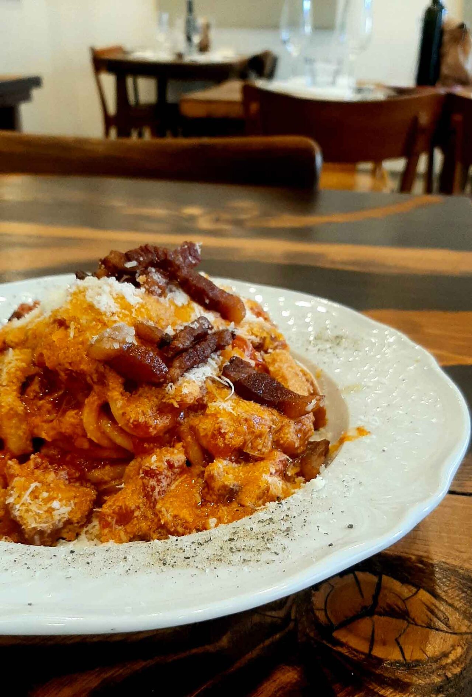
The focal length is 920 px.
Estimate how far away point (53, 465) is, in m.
1.335
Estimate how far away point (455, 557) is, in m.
1.273
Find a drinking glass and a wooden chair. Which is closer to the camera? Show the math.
Drinking glass: pixel (163, 33), depth ≈ 419.5 cm
Wooden chair: pixel (351, 125), depth ≈ 215.6 cm
Compare the depths: 215.6 < 419.5
Closer to the camera: wooden chair
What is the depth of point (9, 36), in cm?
392.3
